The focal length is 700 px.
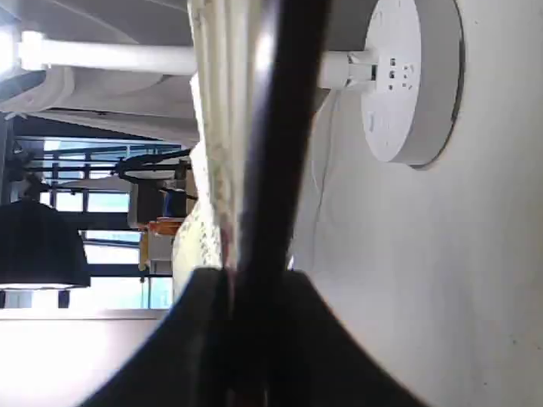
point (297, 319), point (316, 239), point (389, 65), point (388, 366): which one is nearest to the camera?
point (297, 319)

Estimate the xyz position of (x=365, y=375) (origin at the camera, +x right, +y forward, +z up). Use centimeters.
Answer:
(1.1, 8.2, -2.0)

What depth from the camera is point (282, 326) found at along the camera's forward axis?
0.104 meters

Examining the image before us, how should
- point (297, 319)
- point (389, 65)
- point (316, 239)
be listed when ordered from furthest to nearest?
1. point (316, 239)
2. point (389, 65)
3. point (297, 319)

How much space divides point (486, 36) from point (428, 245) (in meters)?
0.176

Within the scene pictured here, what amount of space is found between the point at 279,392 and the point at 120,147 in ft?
18.272

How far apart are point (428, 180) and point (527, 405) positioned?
19.6 centimetres

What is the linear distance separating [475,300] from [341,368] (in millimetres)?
417

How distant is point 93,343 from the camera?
4.492m

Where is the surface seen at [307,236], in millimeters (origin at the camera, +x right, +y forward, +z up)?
(52, 1011, -47)

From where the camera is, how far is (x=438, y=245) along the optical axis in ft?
1.767

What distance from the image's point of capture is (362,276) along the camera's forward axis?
2.429ft

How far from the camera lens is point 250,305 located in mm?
104

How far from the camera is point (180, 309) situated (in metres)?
0.099

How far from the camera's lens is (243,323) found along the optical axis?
106mm

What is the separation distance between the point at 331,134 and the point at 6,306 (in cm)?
475.0

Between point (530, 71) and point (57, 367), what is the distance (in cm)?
441.2

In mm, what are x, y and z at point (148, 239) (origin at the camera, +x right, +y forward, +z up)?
(-679, 3839, -201)

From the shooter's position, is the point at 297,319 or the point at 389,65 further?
the point at 389,65

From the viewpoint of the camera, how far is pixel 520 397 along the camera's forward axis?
425 mm

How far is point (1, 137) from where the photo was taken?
6.571m

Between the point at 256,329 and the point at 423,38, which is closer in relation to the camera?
the point at 256,329

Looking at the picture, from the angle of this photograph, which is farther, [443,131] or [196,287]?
[443,131]
